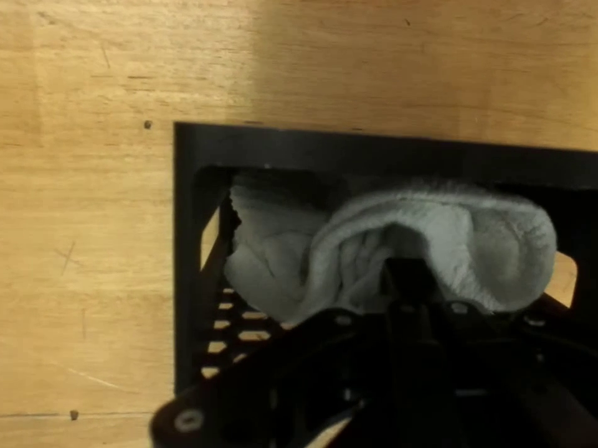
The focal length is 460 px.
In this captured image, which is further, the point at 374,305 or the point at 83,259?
the point at 83,259

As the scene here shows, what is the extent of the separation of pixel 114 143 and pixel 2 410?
16.4cm

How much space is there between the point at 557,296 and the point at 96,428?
0.939 feet

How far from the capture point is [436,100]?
9.91 inches

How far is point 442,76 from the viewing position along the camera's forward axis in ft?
0.82

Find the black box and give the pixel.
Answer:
(422, 152)

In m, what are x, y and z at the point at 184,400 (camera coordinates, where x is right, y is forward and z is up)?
(-0.023, 0.092, -0.035)

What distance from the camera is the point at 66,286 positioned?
0.840 feet

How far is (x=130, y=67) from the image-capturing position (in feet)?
0.79

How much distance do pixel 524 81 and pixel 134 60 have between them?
212mm

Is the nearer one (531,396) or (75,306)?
(531,396)

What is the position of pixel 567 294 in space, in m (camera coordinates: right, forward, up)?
(0.167, 0.274, -0.044)

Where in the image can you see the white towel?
(443,231)

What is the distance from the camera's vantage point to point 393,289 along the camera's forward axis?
140 millimetres

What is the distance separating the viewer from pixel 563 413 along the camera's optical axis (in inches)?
3.02

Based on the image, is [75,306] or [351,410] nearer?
[351,410]

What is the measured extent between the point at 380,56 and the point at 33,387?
10.47 inches

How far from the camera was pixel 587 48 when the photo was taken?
25.2cm

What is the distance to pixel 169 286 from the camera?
25.9cm
